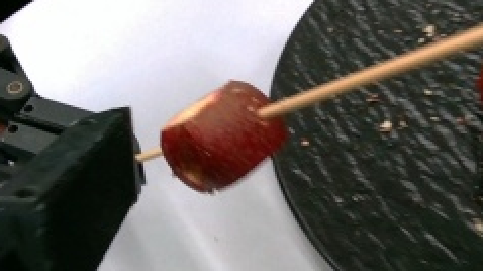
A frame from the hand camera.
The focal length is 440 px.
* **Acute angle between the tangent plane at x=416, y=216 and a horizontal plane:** 14°
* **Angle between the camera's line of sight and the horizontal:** 45°
